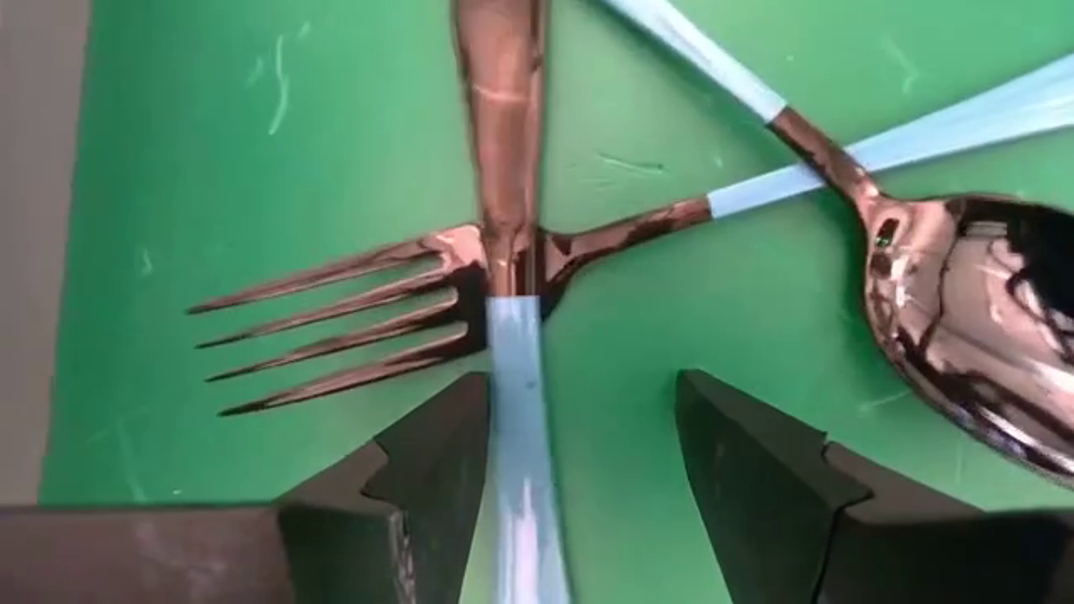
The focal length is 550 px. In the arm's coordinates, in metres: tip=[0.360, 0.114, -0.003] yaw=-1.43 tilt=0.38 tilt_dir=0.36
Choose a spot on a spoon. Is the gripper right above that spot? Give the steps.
Spoon: pixel (964, 319)
Going straight down, the gripper lands at: (591, 402)
Gap right in the image ≈ 0.062 m
Gap up in the image ≈ 0.016 m
Image right, in the arm's axes = (cos(yaw), sin(yaw)) = (cos(-1.43), sin(-1.43)) = (0.140, -0.990)
Image up, in the arm's axes = (-sin(yaw), cos(yaw)) = (0.990, 0.140)
Move = gap right * image right + gap up * image up = 0.062 * (0.140, -0.990) + 0.016 * (0.990, 0.140) = (0.025, -0.059) m
Target = tip + move = (0.360, 0.114) + (0.025, -0.059) = (0.385, 0.055) m
Length of the move = sqrt(0.025^2 + (-0.059)^2) = 0.064 m
Lined up (within 0.02 m)? 0.064 >= 0.02, so no
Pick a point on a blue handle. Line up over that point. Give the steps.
Blue handle: pixel (522, 453)
Going straight down, the gripper lands at: (591, 402)
Gap right in the image ≈ -0.013 m
Gap up in the image ≈ -0.009 m
Image right, in the arm's axes = (cos(yaw), sin(yaw)) = (cos(-1.43), sin(-1.43)) = (0.140, -0.990)
Image up, in the arm's axes = (-sin(yaw), cos(yaw)) = (0.990, 0.140)
Move = gap right * image right + gap up * image up = -0.013 * (0.140, -0.990) + (-0.009) * (0.990, 0.140) = (-0.011, 0.012) m
Target = tip + move = (0.360, 0.114) + (-0.011, 0.012) = (0.349, 0.126) m
Length of the move = sqrt((-0.011)^2 + 0.012^2) = 0.016 m
Lined up already (within 0.02 m)? 0.016 < 0.02, so yes
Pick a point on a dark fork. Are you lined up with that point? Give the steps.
Dark fork: pixel (469, 255)
Going straight down, the gripper lands at: (591, 402)
Gap right in the image ≈ -0.023 m
Gap up in the image ≈ 0.029 m
Image right, in the arm's axes = (cos(yaw), sin(yaw)) = (cos(-1.43), sin(-1.43)) = (0.140, -0.990)
Image up, in the arm's axes = (-sin(yaw), cos(yaw)) = (0.990, 0.140)
Move = gap right * image right + gap up * image up = -0.023 * (0.140, -0.990) + 0.029 * (0.990, 0.140) = (0.025, 0.027) m
Target = tip + move = (0.360, 0.114) + (0.025, 0.027) = (0.385, 0.141) m
Length of the move = sqrt(0.025^2 + 0.027^2) = 0.037 m
Lined up (within 0.02 m)? 0.037 >= 0.02, so no
